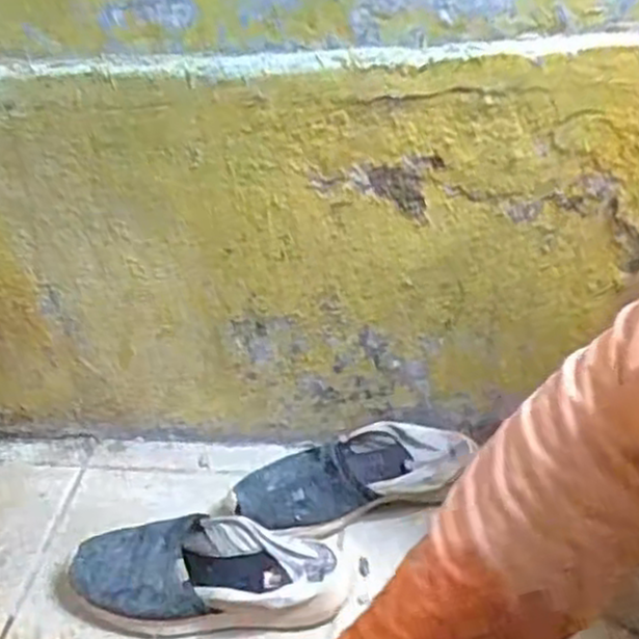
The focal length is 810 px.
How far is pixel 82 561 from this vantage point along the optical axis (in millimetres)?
728

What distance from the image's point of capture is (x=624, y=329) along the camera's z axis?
14.98 inches

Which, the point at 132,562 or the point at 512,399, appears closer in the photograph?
the point at 132,562

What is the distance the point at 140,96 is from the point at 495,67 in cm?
30.4

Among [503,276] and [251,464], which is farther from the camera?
[251,464]

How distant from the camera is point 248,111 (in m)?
0.71

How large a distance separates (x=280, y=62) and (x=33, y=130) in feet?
0.77

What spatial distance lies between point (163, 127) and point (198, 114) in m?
0.04

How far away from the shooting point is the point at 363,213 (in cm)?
76.0

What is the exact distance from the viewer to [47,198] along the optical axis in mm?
771

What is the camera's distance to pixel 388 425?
0.87m

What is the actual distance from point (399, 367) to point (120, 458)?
340 mm

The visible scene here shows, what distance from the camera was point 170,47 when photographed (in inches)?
27.74

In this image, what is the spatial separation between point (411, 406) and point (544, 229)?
24.0 cm

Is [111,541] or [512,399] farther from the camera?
[512,399]

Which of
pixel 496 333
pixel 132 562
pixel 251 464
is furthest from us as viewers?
pixel 251 464

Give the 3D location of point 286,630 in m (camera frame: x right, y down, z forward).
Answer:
(-0.030, 0.280, 0.718)

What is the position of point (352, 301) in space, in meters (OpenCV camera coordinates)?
(0.033, -0.018, 0.815)

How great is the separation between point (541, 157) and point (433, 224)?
0.11 meters

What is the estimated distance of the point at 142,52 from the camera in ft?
2.32

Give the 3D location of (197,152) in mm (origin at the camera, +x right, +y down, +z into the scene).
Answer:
(-111, -152, 739)

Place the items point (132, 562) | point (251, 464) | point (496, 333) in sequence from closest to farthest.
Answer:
point (132, 562) < point (496, 333) < point (251, 464)

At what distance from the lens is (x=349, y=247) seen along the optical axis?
0.78 m
